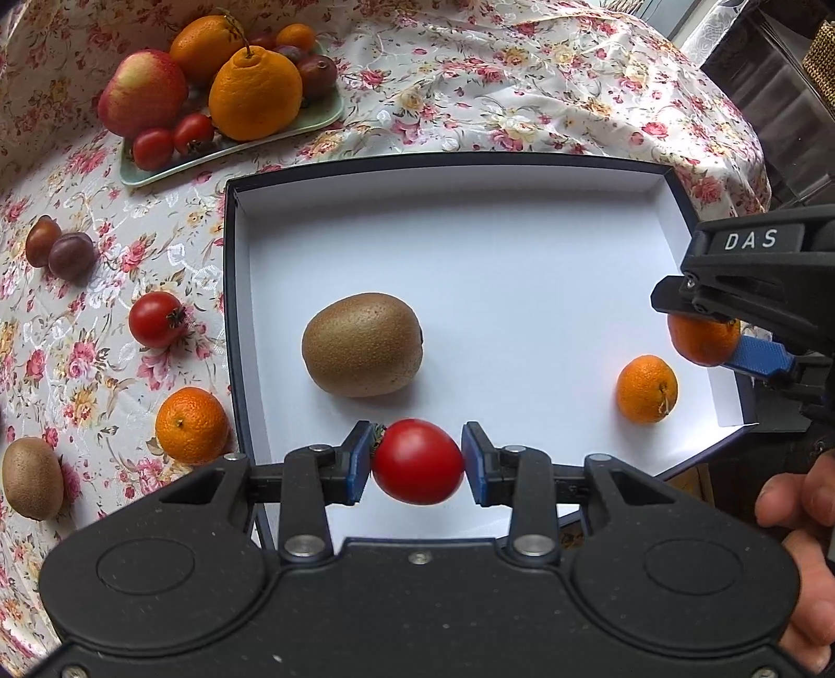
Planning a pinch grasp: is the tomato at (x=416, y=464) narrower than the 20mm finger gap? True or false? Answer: false
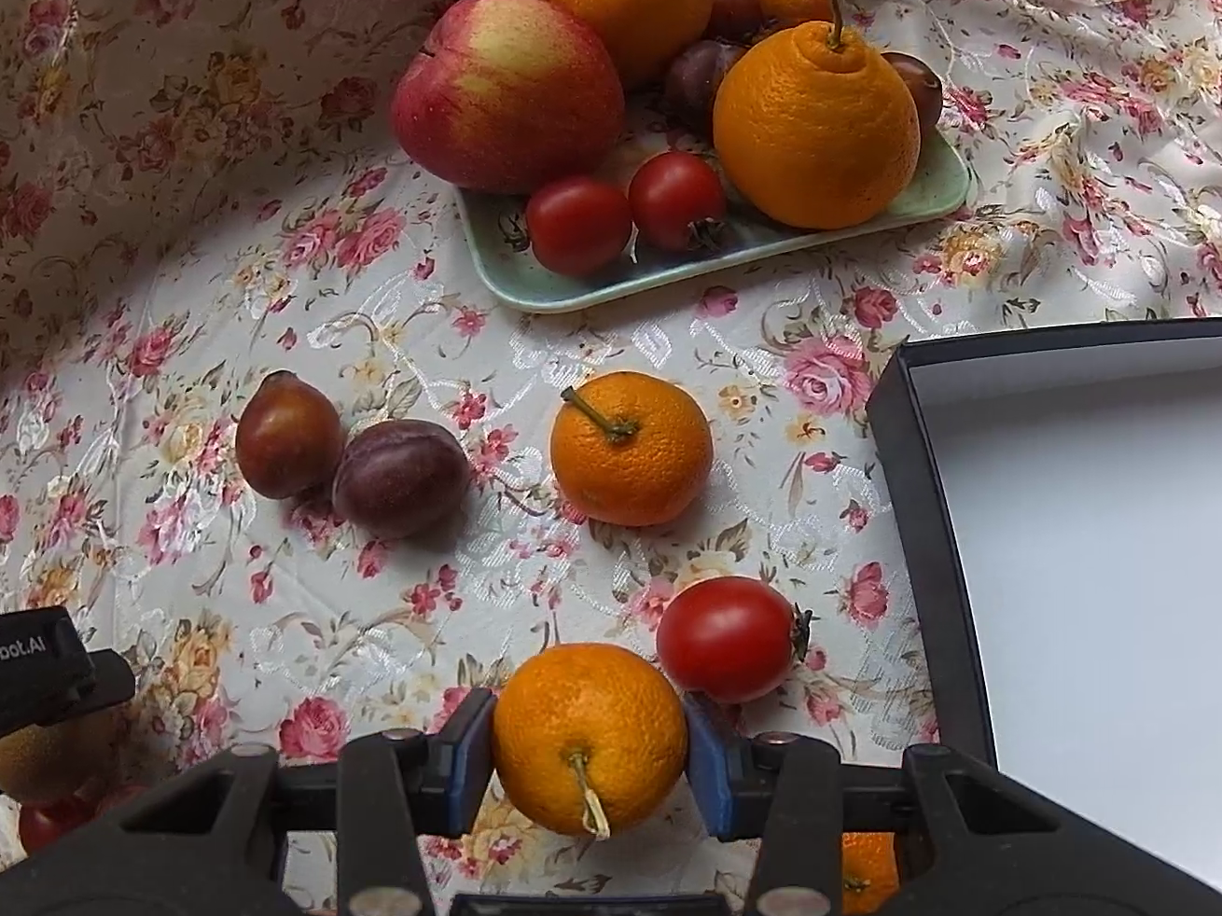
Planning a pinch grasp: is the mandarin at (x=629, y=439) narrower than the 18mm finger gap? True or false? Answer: false
